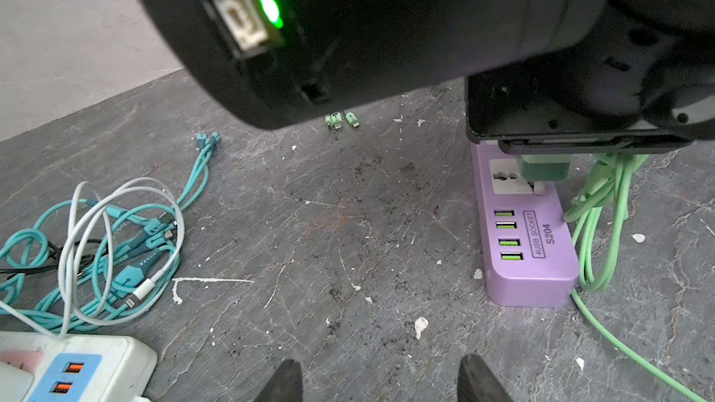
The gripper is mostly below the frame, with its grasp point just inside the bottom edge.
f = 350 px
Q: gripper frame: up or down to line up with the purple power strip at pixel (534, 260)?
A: Down
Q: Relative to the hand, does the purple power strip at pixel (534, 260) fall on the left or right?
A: Right
